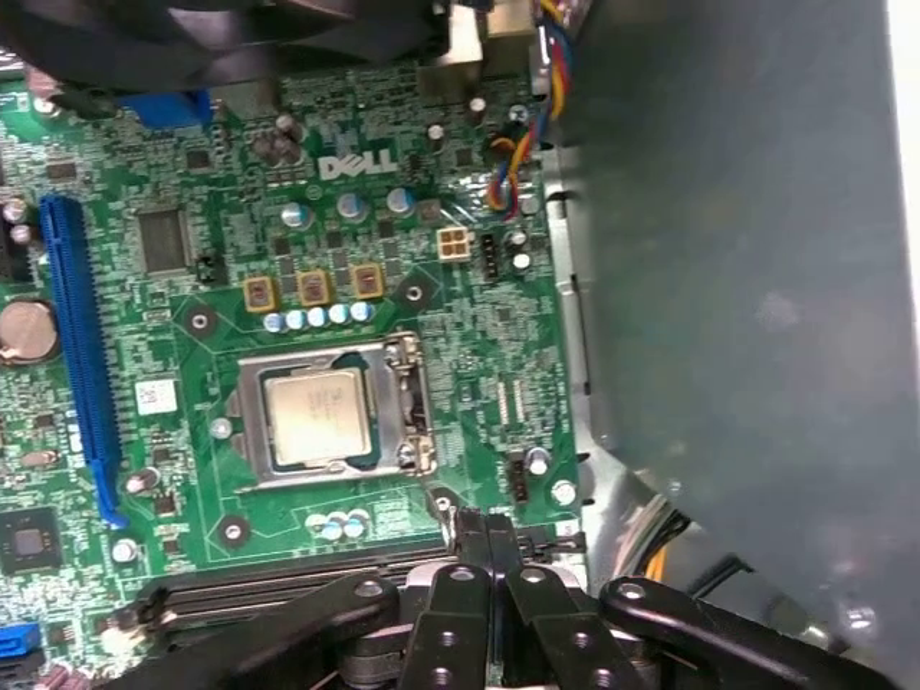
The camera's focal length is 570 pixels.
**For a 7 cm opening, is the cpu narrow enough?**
Yes.

